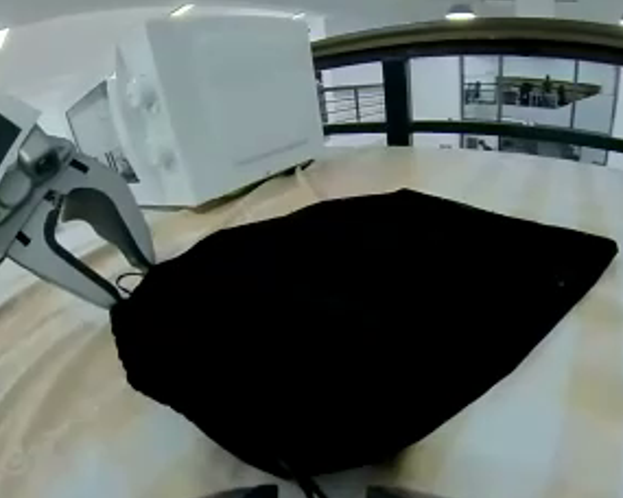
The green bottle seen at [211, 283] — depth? I don't see any green bottle in this image.
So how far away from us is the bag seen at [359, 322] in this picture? 6.7 in.
